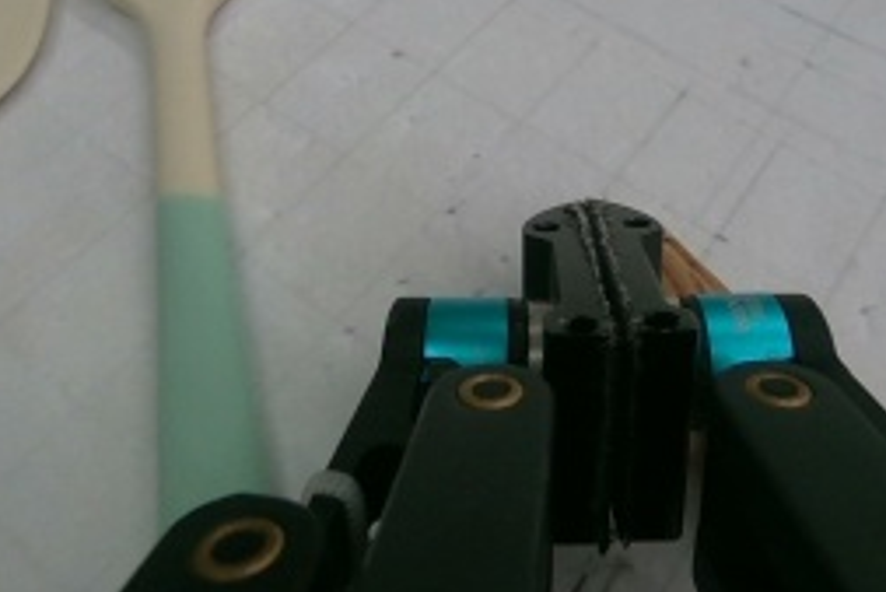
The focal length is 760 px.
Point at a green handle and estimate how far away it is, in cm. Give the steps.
Position in the image: (211, 450)
Endpoints: (159, 360), (250, 360)
Span in pixels = 250 - 159 = 91 px
True span ~ 1.2 cm
Depth = focal length * true span / span in pixels = 760 * 1.2 / 91 = 10.0 cm
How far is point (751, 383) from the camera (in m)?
0.07
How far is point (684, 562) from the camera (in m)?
0.09
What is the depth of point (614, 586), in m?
0.09
